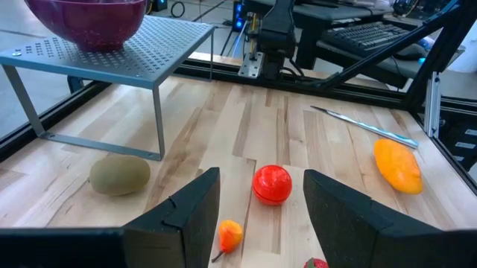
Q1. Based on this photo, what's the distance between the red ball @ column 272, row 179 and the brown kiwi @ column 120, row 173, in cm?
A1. 19.1

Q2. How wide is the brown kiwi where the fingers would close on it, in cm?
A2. 4.9

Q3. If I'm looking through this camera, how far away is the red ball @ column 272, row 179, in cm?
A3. 31.8

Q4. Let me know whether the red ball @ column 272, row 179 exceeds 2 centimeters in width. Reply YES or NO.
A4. YES

